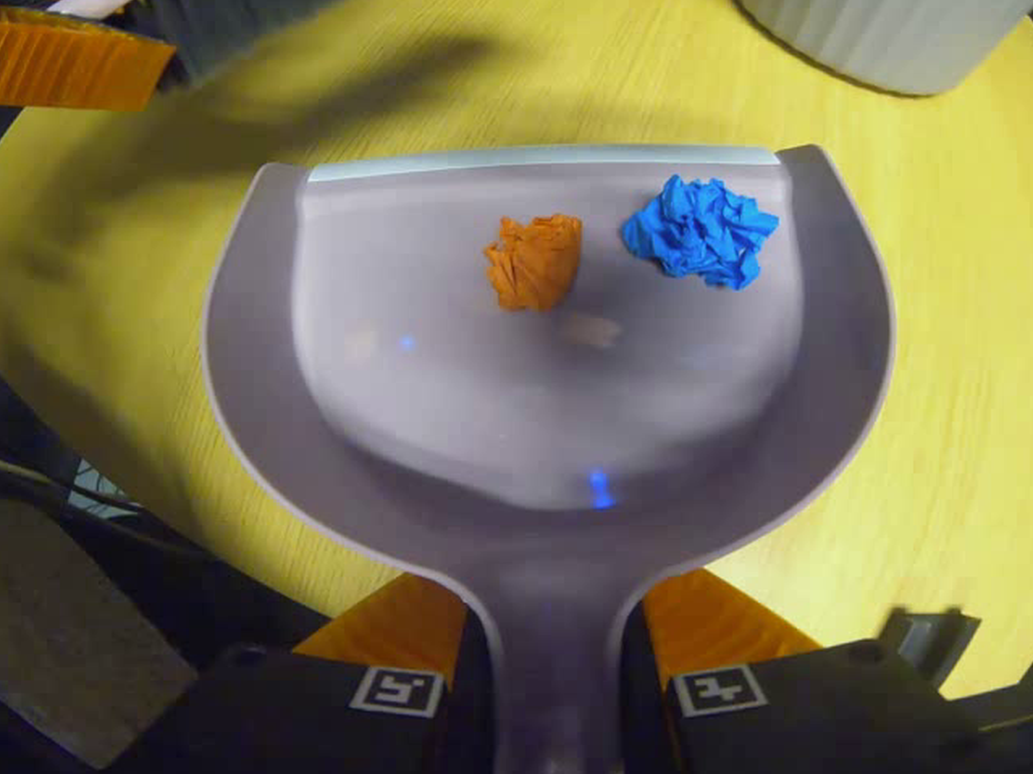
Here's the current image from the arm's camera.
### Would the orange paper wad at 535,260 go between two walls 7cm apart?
Yes

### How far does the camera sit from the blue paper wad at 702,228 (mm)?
169mm

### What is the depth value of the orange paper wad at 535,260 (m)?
0.176m

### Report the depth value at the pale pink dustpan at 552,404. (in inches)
6.6in

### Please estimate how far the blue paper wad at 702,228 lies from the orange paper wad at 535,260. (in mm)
59mm

